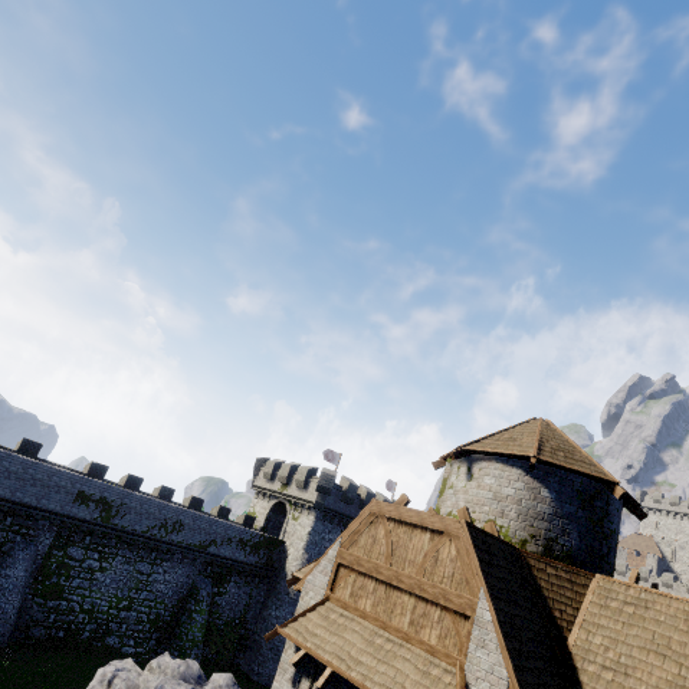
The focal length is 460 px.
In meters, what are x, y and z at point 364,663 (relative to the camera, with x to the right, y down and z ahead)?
(0.46, 7.70, 10.48)

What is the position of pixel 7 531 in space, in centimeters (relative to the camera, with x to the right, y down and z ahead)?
(-2061, 1159, 2558)

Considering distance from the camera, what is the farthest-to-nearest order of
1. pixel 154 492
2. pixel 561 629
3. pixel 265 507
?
1. pixel 265 507
2. pixel 154 492
3. pixel 561 629

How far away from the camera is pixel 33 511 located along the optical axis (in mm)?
26308

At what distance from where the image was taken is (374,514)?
1313 centimetres

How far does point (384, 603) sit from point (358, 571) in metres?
1.20

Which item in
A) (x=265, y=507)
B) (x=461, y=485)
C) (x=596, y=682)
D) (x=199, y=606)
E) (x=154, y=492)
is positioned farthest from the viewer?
(x=265, y=507)

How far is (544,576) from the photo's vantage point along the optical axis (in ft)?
41.7

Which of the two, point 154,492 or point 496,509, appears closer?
point 496,509

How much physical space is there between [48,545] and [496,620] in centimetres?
2907

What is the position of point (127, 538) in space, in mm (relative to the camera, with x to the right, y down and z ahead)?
(-15307, 13850, 30089)

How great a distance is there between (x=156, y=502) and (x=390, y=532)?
2517 centimetres

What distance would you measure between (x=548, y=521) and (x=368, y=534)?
5359mm

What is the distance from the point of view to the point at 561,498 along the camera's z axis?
1406 centimetres

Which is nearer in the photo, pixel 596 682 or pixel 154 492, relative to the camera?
pixel 596 682

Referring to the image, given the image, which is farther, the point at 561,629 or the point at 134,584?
the point at 134,584

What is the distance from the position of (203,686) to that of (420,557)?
9082mm

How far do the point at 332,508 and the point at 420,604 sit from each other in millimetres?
29780

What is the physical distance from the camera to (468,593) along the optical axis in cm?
1038

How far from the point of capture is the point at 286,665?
12348 millimetres

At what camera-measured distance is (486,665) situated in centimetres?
935

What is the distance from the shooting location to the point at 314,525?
126 feet

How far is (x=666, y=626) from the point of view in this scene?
438 inches
